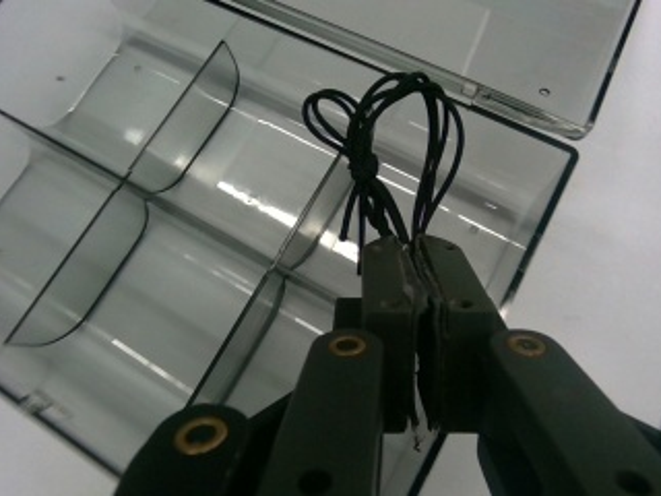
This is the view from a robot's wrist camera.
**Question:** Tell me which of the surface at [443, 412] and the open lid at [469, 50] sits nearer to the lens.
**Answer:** the surface at [443, 412]

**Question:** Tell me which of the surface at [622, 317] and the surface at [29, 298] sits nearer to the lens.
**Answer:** the surface at [622, 317]

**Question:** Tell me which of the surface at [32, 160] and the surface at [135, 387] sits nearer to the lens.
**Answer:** the surface at [135, 387]

